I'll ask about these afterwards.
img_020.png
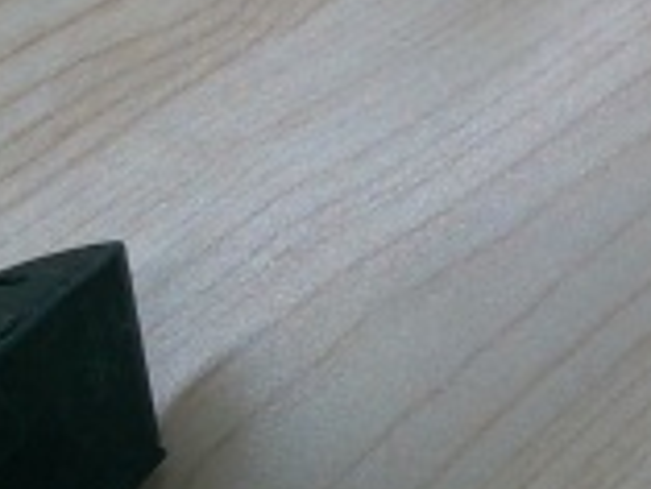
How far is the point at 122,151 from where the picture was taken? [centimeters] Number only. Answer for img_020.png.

12

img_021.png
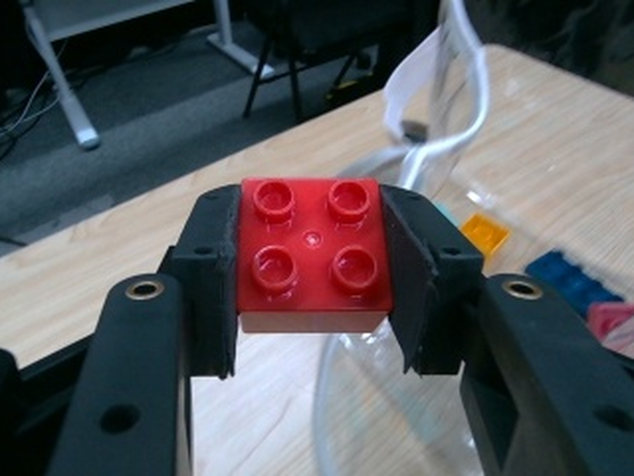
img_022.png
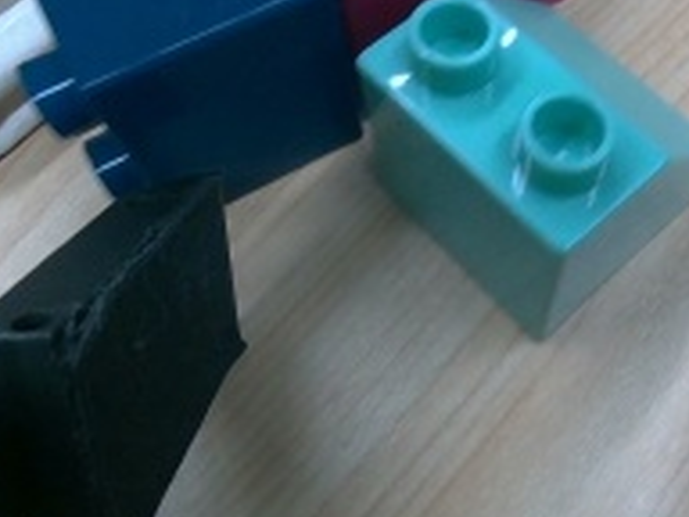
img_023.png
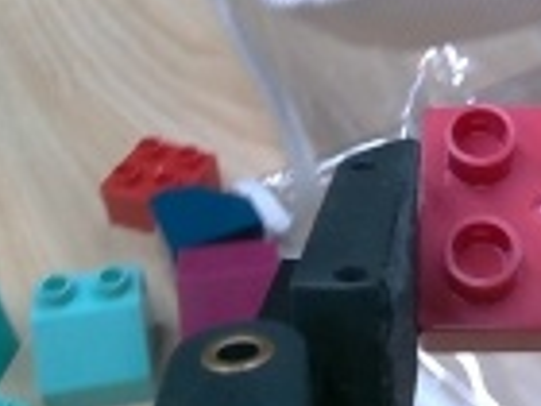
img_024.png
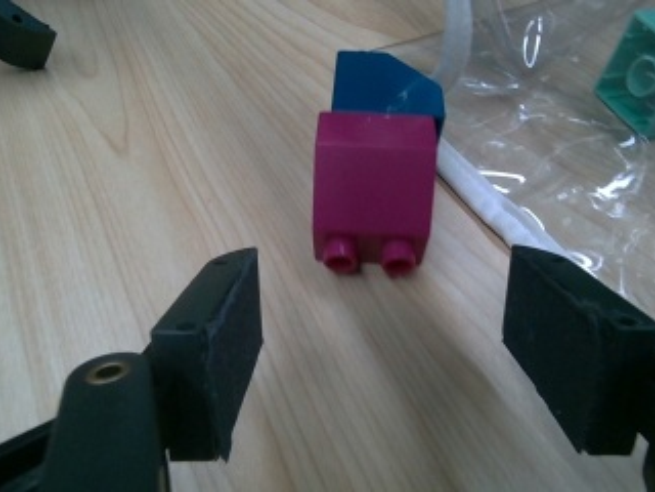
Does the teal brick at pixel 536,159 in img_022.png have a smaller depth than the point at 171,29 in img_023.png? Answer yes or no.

yes

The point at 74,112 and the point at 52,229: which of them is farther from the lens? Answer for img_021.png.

point at 74,112

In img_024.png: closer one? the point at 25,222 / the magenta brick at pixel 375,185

magenta brick at pixel 375,185

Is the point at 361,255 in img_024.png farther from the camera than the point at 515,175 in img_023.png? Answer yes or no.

yes

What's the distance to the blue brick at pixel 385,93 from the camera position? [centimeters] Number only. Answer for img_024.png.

13

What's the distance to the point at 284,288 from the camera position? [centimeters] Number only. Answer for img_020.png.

10

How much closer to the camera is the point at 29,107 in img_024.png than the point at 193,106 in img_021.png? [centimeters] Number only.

154

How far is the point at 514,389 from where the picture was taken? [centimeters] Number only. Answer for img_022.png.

10

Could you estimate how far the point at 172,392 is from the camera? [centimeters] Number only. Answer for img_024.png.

7

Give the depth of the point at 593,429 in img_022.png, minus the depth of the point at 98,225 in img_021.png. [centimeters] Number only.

-28

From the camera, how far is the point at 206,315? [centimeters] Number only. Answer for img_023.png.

27

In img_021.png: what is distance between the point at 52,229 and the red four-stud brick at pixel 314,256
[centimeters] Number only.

141

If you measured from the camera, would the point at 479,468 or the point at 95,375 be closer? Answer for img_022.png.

point at 95,375

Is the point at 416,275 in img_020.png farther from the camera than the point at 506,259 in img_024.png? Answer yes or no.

no

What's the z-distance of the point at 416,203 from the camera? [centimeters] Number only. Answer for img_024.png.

12

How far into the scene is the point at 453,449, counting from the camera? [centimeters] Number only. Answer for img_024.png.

10

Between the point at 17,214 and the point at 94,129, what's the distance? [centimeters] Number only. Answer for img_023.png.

5

